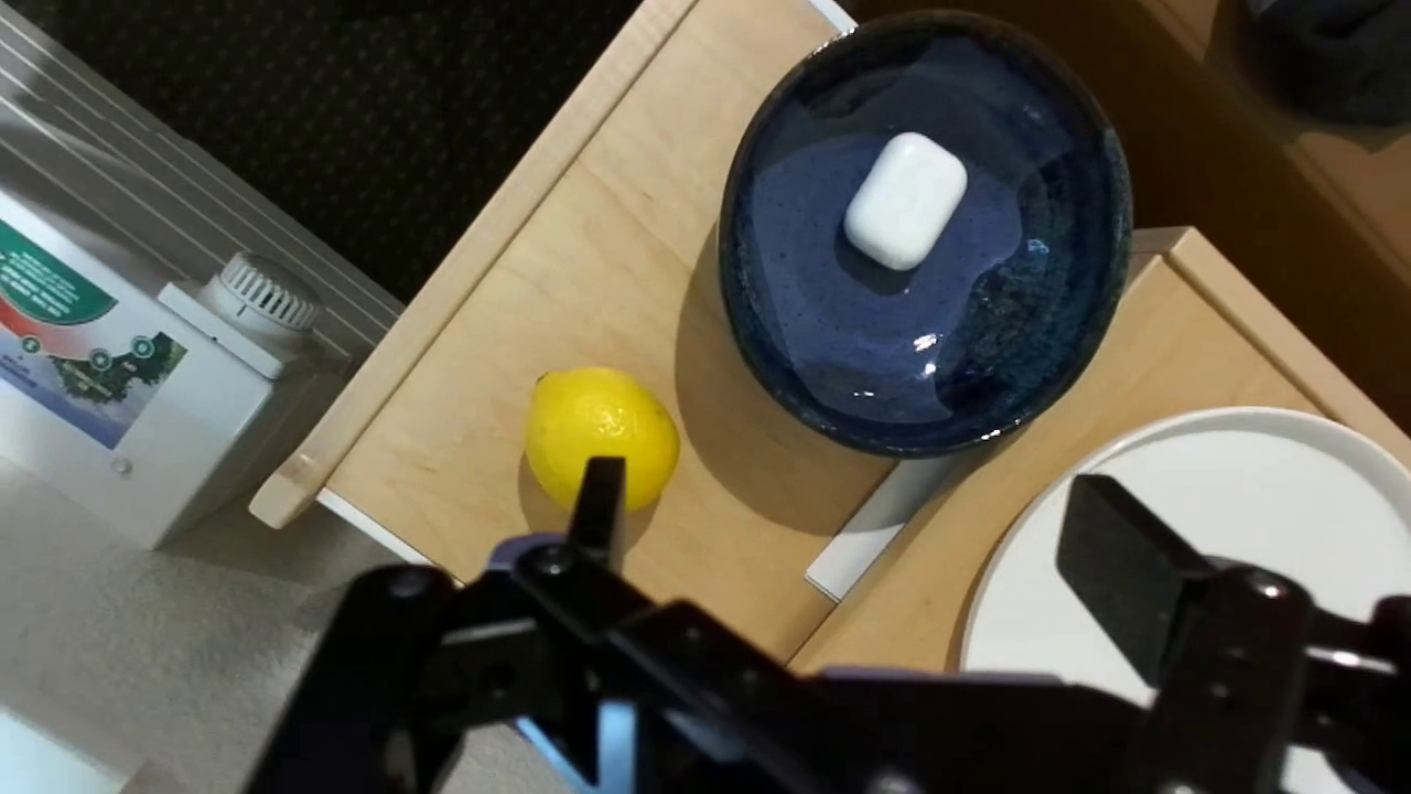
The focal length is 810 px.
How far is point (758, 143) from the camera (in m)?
0.342
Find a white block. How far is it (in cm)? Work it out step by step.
Location: (906, 202)
Opposite edges: (871, 258), (939, 146)
Size in pixels = √((939 − 871)² + (258 − 146)²) = 131 px
Actual size ≈ 5.8 cm
Depth = focal length × actual size ÷ size in pixels = 810 × 5.8 ÷ 131 = 35.9 cm
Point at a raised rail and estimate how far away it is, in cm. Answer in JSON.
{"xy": [463, 269], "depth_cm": 39.1}
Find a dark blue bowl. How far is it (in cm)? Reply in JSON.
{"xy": [848, 364], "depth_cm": 39.4}
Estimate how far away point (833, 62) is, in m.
0.338
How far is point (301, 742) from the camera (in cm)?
8.0
